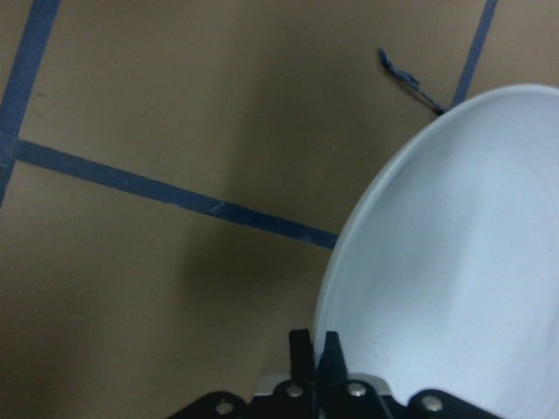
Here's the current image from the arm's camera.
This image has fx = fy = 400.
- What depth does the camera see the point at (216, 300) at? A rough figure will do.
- 23 cm
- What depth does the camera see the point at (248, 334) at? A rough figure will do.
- 24 cm
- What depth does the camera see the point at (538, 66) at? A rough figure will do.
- 30 cm
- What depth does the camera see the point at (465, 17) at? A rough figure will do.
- 27 cm
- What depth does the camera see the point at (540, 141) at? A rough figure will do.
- 20 cm
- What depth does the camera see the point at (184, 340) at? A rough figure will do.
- 23 cm
